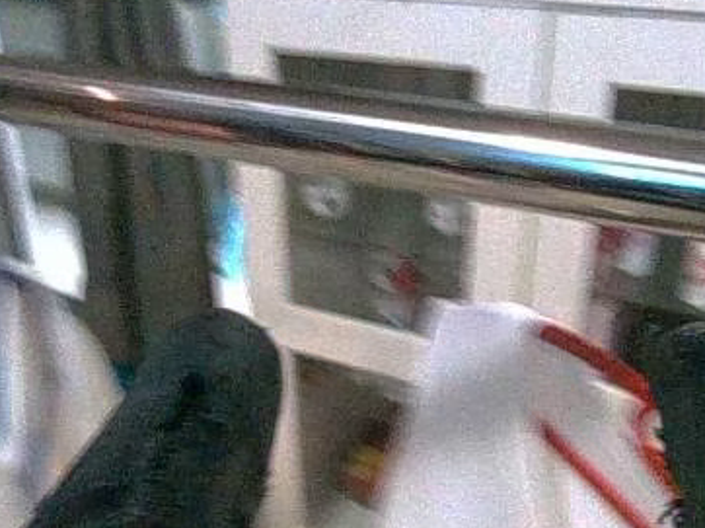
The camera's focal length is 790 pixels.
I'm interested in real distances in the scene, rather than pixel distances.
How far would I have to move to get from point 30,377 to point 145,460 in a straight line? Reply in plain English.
Straight-line distance, point 30,377 to point 145,460: 30.8 centimetres.
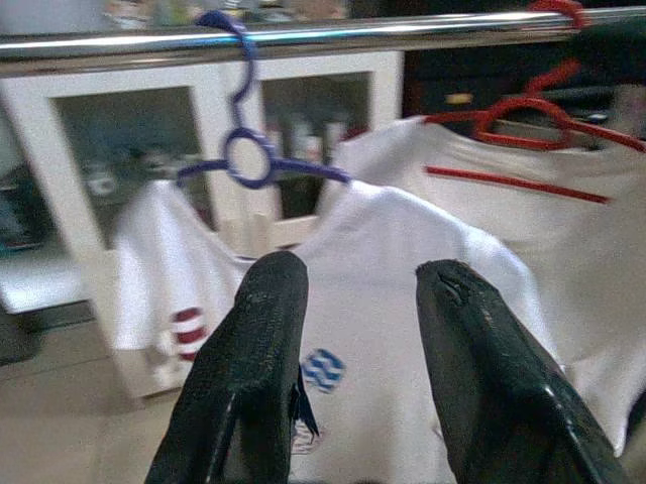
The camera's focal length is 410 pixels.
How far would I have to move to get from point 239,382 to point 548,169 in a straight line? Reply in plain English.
Straight-line distance, point 239,382 to point 548,169: 35.1 centimetres.
